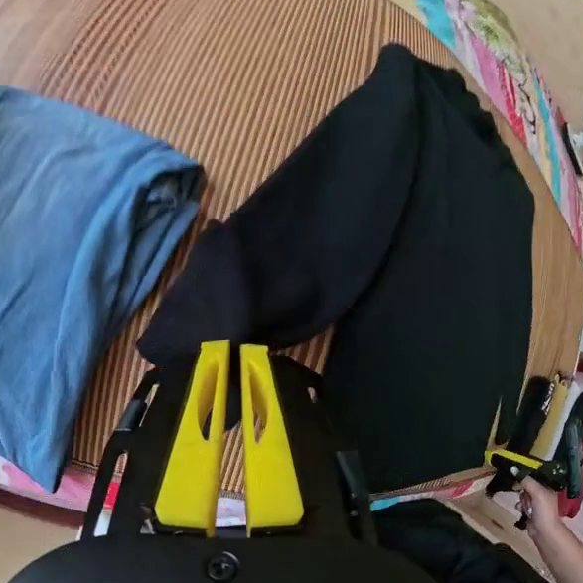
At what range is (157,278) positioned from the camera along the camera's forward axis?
0.26m

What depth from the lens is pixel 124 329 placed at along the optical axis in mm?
260

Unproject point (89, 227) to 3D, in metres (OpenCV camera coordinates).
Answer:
(-0.179, -0.067, 0.211)

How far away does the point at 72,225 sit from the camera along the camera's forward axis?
212 millimetres

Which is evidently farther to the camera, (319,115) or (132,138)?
(319,115)

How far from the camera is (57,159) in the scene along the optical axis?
0.21 m

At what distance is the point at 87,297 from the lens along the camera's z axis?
206 millimetres

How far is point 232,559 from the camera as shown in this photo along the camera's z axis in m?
0.04

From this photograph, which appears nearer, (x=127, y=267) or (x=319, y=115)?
(x=127, y=267)

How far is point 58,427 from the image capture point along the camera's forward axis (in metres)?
0.19

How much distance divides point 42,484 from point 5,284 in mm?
232

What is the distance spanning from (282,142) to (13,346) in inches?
14.55

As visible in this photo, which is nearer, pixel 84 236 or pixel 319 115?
pixel 84 236

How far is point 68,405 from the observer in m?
0.20

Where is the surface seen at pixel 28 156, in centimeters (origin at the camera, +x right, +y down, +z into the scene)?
(-25.5, -16.0, 19.0)

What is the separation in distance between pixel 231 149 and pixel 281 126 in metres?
0.07

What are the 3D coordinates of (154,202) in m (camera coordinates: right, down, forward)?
(-0.121, -0.087, 0.234)

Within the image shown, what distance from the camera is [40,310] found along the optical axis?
7.91 inches

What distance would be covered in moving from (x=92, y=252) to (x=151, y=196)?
2.88 inches

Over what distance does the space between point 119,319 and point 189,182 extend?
0.15 m

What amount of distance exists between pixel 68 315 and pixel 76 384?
69 mm
